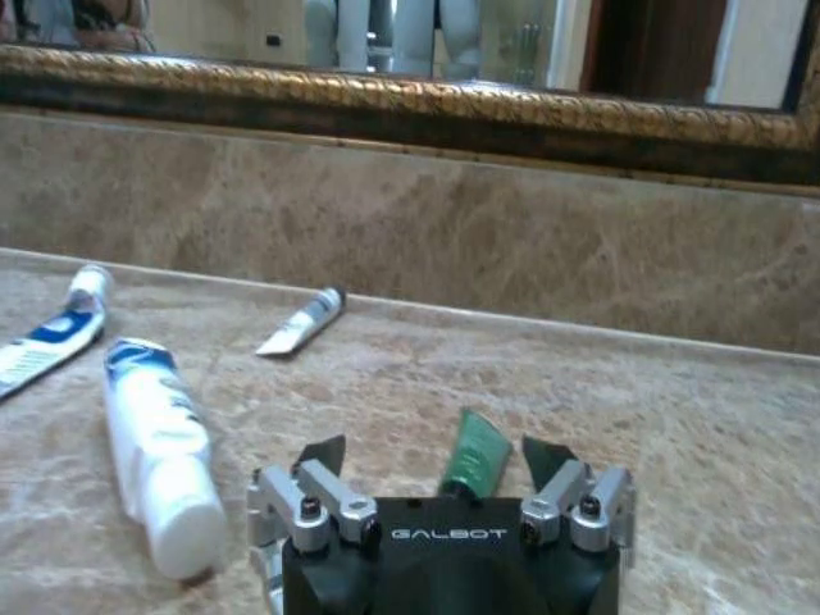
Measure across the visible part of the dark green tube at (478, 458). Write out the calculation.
True size: about 3.3 cm
Endpoints: (452, 451), (505, 467)
Size in the image = sqrt((505 - 452)^2 + (467 - 451)^2) = 55 px
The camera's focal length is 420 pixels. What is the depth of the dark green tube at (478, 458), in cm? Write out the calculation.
Depth = focal length * true size / size in the image = 420 * 3.3 / 55 = 25.2 cm
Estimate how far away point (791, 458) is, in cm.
28.3
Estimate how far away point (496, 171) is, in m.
0.43
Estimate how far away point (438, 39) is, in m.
1.17
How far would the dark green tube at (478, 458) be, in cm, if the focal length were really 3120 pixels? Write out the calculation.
Depth = focal length * true size / size in the image = 3120 * 3.3 / 55 = 187.2 cm
